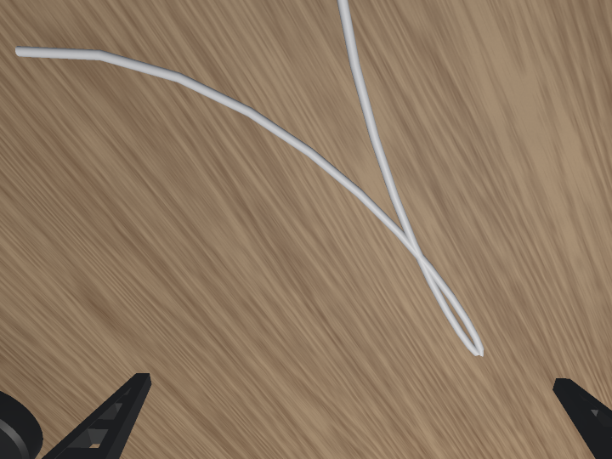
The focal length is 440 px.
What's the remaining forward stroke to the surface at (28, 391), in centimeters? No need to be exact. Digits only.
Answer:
14
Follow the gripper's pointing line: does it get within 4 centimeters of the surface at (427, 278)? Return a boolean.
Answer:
False
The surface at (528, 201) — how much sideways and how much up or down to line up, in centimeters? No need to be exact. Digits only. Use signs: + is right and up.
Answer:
[10, 0]
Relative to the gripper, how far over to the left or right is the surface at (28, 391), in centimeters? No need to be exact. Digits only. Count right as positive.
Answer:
-21
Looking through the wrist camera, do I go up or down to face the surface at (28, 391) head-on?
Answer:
down
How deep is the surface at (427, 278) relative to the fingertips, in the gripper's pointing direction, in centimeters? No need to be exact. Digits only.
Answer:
13
